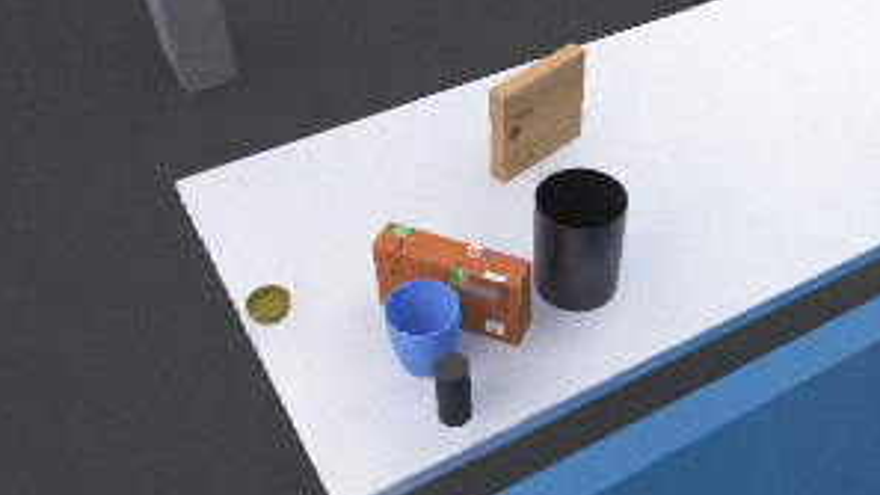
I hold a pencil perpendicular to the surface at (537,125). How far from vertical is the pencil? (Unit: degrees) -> 90 deg.
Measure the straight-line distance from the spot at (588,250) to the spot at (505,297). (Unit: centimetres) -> 10.9 cm.
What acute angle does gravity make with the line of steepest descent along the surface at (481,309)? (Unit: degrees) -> 0 deg.
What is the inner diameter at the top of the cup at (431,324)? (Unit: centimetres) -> 8.0 cm.
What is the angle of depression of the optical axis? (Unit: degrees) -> 45 deg.
